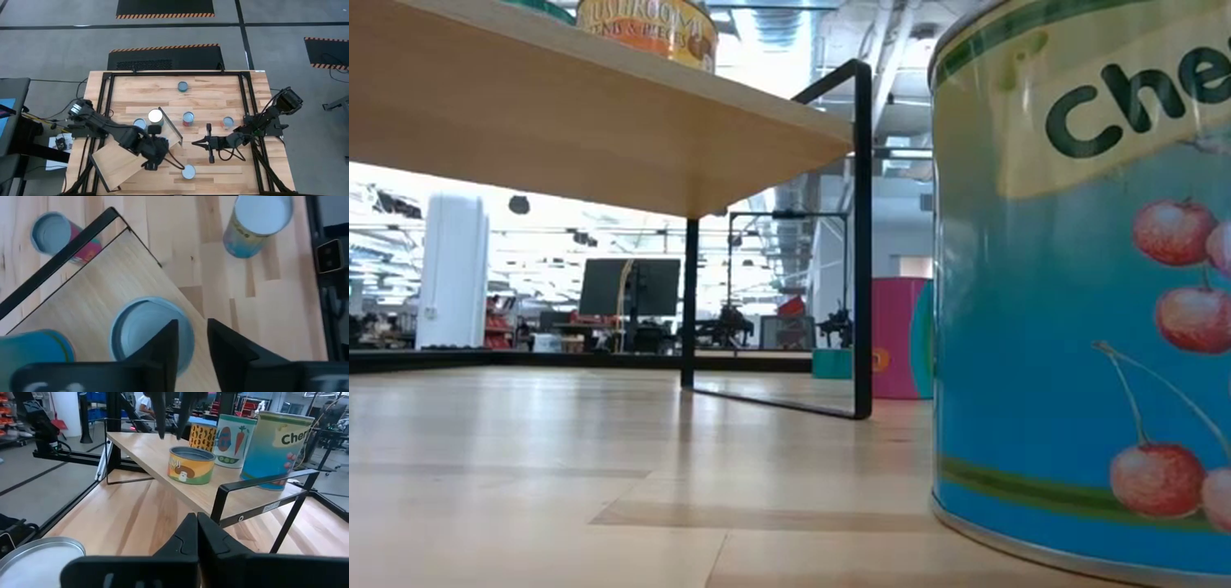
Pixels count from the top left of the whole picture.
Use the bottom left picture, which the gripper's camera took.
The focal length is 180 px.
10 centimetres of clearance, enough for the low yellow-green can at (189, 465)?
Answer:
Yes.
Determine the distance from the low yellow-green can at (189, 465) to the carrot-label can at (234, 441). Use a full sentence.
Answer:
In the real scene, the low yellow-green can at (189, 465) and the carrot-label can at (234, 441) are separated by 12.5 centimetres, point to point.
Range to the carrot-label can at (234, 441)? Tell me briefly.
Answer:
The carrot-label can at (234, 441) sits 30.0 centimetres from the camera.
How far is the tall cherry can at (278, 441) from me, looking through this camera? Use a full sentence.
Answer:
From the viewpoint of this photo, the tall cherry can at (278, 441) is 22.3 centimetres away.
